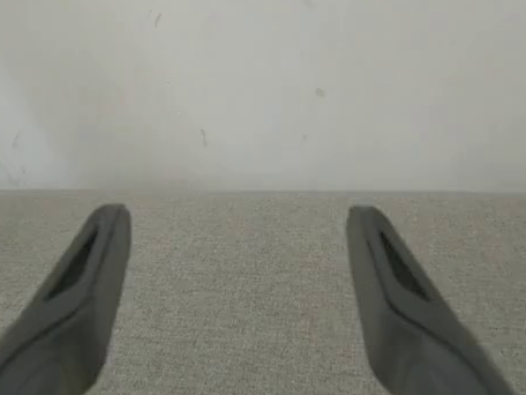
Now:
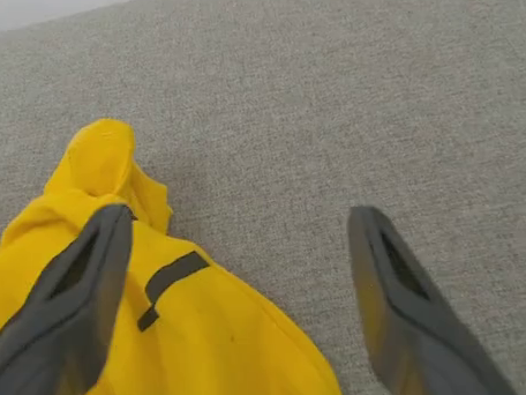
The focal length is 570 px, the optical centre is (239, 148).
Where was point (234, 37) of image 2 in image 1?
[483, 279]
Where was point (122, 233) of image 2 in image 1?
on the gripper
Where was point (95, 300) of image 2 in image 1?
on the gripper
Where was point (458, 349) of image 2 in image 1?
on the gripper
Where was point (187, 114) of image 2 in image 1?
hidden
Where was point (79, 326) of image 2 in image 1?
on the gripper
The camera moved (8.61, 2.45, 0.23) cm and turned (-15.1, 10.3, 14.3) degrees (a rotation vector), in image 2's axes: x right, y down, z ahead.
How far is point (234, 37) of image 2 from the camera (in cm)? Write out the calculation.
Match in image 1: (483, 279)
Lens distortion: small
Without the rotation = (483, 279) rotated by (15.1, -10.3, -14.3) degrees = (372, 77)
Parallax in x = 372 − 234 = 138 px
Pixels from centre = 372 − 239 = 133 px
Depth = (focal length × move right − pixels from centre × move ahead) ÷ parallax = (570 × 8.61 − 133 × 0.23) ÷ 138 = (4907.7 − 30.59) ÷ 138 = 4877.11 ÷ 138 = 35.3 cm
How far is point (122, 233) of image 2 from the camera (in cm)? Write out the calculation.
Match in image 1: it moves with the camera, so can't triangulate
Estimated depth ≈ 10.2 cm
